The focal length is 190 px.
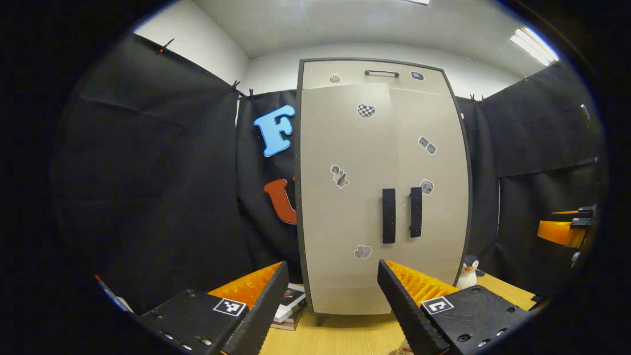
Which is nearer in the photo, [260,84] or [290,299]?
[290,299]

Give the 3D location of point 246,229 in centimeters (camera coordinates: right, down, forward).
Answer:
(-43.3, 36.2, 103.0)

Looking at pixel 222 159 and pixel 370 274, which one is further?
pixel 222 159

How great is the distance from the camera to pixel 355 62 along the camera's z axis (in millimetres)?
468

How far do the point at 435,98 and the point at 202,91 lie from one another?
40.52 inches

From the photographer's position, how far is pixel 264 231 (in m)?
1.037

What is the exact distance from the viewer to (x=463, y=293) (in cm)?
5.3

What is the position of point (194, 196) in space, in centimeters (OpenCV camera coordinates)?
(-57.4, 9.3, 71.6)

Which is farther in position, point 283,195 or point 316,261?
point 283,195

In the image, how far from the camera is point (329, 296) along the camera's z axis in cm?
42.8

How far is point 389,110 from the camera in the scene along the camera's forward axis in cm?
43.6

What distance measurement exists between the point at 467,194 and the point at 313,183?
445mm

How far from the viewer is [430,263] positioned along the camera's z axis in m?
0.397

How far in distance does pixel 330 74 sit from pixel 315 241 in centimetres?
54.5

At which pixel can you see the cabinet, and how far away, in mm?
[382,191], 425 mm

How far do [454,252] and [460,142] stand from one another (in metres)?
0.381

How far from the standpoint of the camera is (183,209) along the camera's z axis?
0.648m

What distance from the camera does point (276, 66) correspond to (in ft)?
4.864
